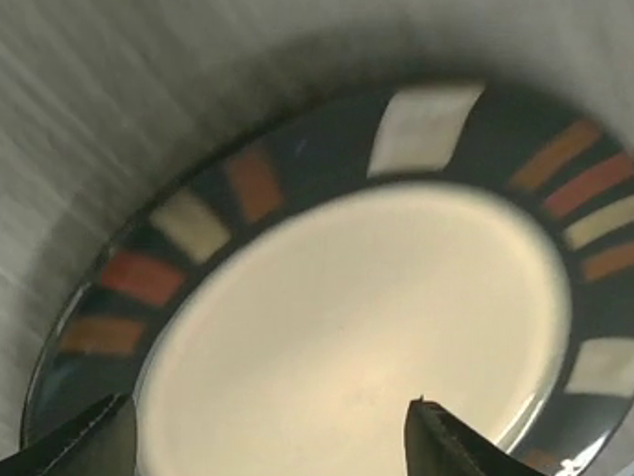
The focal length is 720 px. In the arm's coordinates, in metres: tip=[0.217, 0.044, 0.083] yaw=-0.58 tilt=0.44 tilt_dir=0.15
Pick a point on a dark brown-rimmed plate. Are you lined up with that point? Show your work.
Dark brown-rimmed plate: at (518, 144)
Where the gripper would land: (200, 275)
Offset right in the picture ≈ 0.090 m
Offset up in the picture ≈ 0.028 m
Picture right, in the arm's axes = (cos(yaw), sin(yaw)) = (cos(-0.58), sin(-0.58)) = (0.836, -0.548)
Picture up, in the arm's axes = (-sin(yaw), cos(yaw)) = (0.548, 0.836)
Move = offset right · picture right + offset up · picture up = 0.090 · (0.836, -0.548) + 0.028 · (0.548, 0.836) = (0.091, -0.026) m
New position = tip + move = (0.217, 0.044) + (0.091, -0.026) = (0.308, 0.018) m
Length of the move = √(0.091² + (-0.026)²) = 0.095 m
Lined up (within 0.02 m)? 0.095 ≥ 0.02, so no
